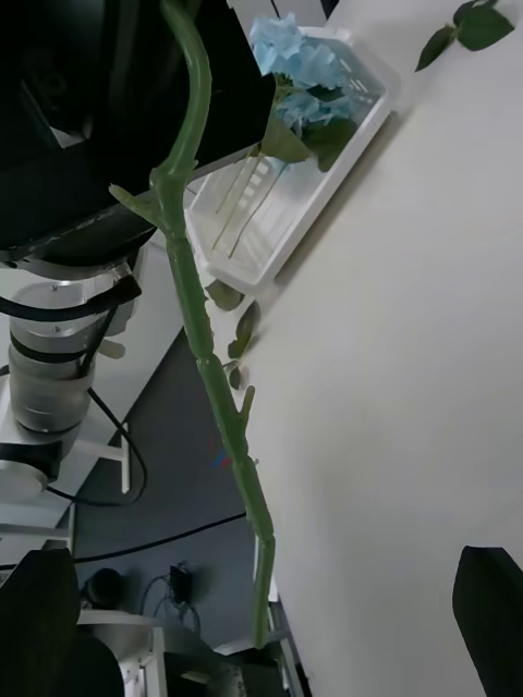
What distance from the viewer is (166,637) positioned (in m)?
0.500

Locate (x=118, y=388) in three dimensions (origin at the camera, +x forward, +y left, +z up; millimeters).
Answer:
(3158, 1016, -282)

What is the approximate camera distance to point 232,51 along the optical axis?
0.146 metres

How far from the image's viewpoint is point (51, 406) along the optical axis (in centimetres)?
37.8

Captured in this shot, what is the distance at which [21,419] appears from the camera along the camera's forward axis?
0.392 m

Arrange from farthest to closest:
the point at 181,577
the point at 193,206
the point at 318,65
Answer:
1. the point at 181,577
2. the point at 193,206
3. the point at 318,65

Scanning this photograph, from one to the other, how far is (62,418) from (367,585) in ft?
1.070

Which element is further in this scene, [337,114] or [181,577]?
[181,577]

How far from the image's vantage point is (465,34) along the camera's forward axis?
0.518m

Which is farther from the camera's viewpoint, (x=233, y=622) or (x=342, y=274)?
(x=233, y=622)

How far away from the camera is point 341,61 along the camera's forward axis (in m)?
0.589

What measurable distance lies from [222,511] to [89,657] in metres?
1.663

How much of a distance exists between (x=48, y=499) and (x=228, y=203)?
371.1cm

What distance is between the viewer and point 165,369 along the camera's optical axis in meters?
3.100

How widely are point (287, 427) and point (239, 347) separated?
0.203 metres

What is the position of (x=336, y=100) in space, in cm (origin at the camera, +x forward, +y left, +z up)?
(61.3, -11.6, 36.0)

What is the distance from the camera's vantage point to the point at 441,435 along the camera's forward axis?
39.1 cm

